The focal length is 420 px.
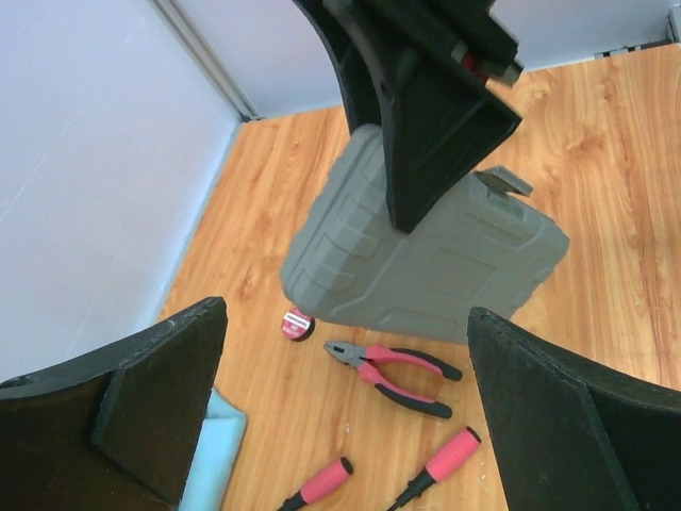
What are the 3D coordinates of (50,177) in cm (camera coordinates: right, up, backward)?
(-38.3, 10.6, -53.0)

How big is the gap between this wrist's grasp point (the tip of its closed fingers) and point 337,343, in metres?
0.343

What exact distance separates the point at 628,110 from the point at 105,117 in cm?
70.7

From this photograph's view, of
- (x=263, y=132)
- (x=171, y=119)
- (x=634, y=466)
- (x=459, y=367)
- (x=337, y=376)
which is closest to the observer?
(x=634, y=466)

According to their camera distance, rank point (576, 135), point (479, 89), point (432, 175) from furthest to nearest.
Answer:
point (576, 135)
point (432, 175)
point (479, 89)

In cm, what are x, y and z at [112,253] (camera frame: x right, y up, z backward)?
(-34.5, 0.8, -60.5)

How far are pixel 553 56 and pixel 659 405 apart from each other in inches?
28.15

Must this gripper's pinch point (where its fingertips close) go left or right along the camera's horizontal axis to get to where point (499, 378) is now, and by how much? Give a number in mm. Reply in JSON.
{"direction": "right", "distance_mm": 44}

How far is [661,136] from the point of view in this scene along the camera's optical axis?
0.472 m

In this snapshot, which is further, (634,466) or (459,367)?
(459,367)

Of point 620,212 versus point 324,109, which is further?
point 324,109

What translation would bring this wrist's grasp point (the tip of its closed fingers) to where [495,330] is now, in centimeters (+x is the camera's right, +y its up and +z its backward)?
(4.4, -0.2, 2.8)

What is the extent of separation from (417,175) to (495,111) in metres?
0.045

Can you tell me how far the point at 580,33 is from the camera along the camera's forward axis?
611 millimetres

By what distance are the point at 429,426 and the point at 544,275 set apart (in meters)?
0.196

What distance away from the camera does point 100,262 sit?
588mm

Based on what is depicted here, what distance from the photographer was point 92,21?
58.5 cm

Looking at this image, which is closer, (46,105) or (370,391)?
(370,391)

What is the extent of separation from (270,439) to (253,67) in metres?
0.655

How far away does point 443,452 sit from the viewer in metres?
0.379

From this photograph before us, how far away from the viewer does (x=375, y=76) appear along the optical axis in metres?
0.172

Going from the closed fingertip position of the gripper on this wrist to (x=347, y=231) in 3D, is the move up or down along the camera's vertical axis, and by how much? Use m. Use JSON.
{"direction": "up", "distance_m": 0.033}

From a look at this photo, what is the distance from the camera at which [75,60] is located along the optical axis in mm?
563

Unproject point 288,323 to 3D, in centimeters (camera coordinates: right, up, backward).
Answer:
(-7.4, -8.1, -52.9)

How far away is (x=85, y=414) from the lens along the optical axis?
2.84 inches

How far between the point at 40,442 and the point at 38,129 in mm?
602

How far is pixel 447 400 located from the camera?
41.9 centimetres
